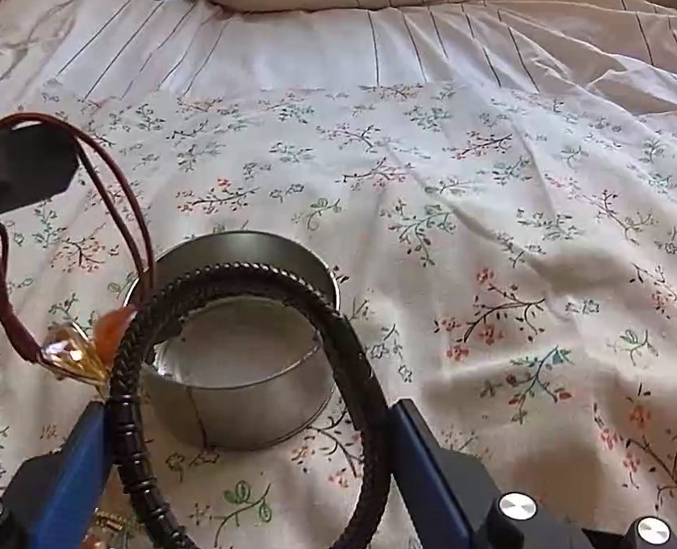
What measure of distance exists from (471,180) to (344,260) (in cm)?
12.2

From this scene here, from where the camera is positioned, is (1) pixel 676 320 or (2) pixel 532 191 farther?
(2) pixel 532 191

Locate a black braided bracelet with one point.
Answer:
(248, 433)

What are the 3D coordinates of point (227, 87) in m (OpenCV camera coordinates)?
(-0.131, -0.232, 0.571)

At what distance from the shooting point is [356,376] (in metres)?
0.119

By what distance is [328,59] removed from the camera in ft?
1.964

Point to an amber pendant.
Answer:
(79, 356)

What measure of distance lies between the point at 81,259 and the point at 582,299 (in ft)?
1.005

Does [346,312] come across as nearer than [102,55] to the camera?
Yes

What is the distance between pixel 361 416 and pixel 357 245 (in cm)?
19.0

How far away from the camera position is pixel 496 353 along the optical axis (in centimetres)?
22.9

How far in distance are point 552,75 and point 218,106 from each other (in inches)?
15.58

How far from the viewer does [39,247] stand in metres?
0.342

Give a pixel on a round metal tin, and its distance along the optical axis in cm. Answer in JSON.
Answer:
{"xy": [240, 348], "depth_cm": 24.8}

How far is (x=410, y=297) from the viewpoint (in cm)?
26.8

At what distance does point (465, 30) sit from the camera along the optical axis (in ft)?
2.040

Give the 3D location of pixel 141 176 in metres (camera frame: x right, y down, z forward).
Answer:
(-0.170, -0.088, 0.406)

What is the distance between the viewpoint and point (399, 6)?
731 mm

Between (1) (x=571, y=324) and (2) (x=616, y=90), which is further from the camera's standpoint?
(2) (x=616, y=90)

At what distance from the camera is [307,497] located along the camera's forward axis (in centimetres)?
19.2
